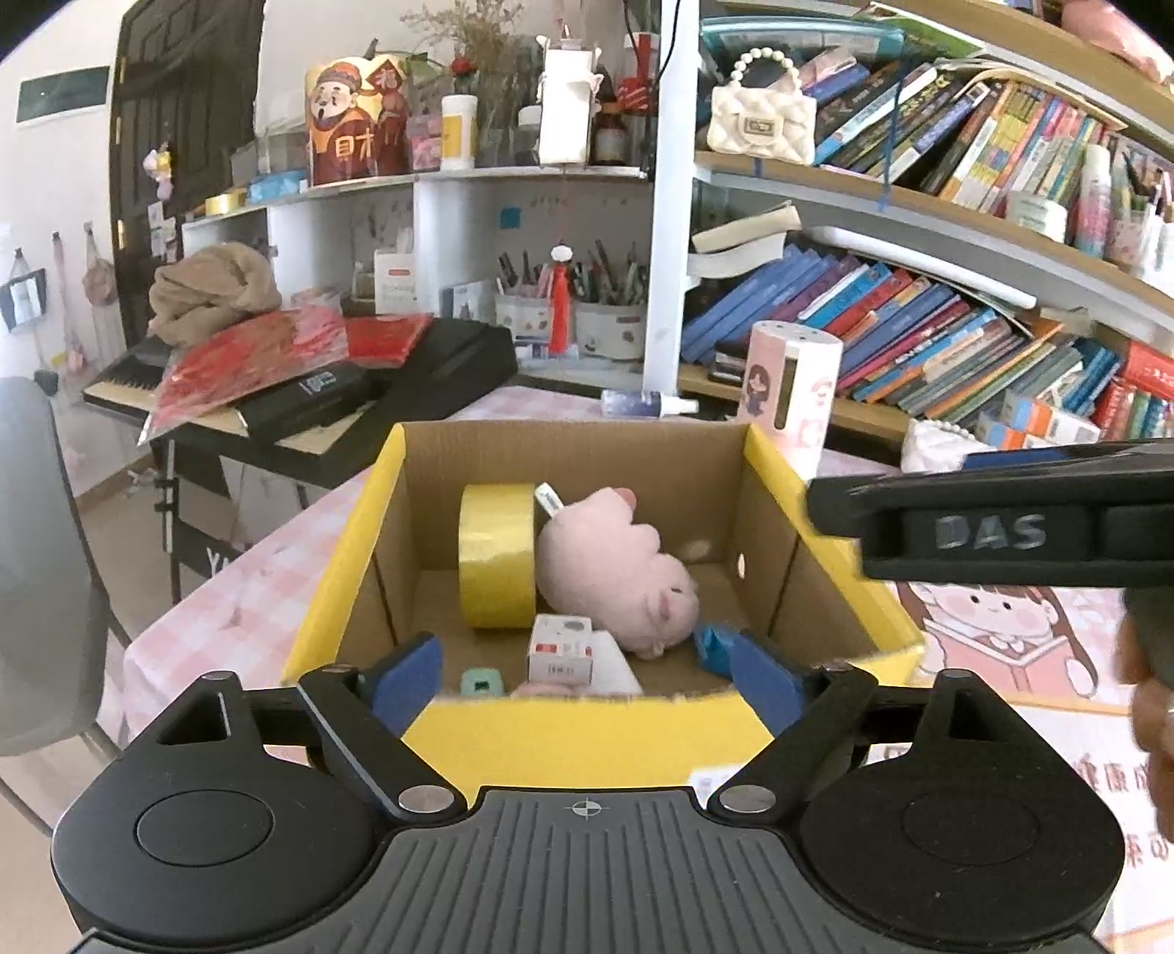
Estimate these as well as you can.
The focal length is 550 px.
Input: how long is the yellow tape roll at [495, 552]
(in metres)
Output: Approximately 0.084 m.
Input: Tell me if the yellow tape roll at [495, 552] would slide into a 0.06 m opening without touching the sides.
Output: yes
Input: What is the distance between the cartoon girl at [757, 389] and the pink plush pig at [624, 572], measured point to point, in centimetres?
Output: About 22.6 cm apart.
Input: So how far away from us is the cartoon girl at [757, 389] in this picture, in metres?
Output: Close to 0.442 m.
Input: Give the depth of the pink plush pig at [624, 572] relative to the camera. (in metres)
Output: Approximately 0.310 m.
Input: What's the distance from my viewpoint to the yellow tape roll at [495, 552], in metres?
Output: Close to 0.298 m.
